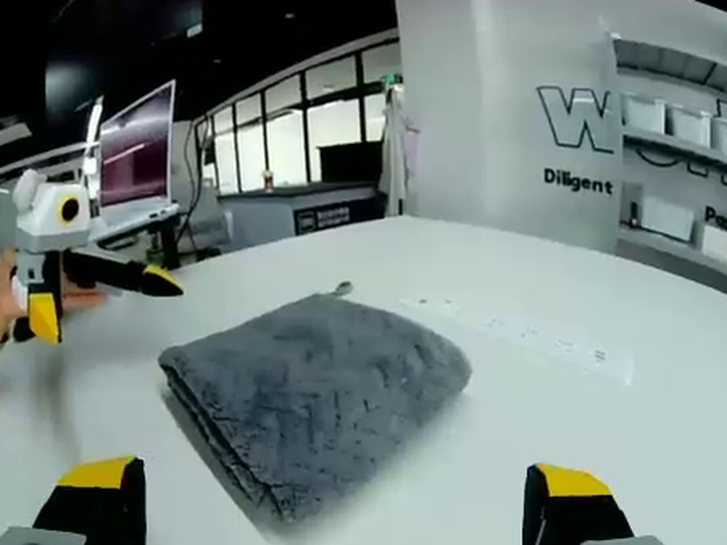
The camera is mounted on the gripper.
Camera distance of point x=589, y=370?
Approximately 27.2 cm.
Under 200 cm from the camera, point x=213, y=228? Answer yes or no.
No.
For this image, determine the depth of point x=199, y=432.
Approximately 20.6 cm.
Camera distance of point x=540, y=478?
Approximately 8.2 cm.
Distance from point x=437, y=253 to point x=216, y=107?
Approximately 620.3 cm.
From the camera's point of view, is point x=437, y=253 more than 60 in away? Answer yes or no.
No.
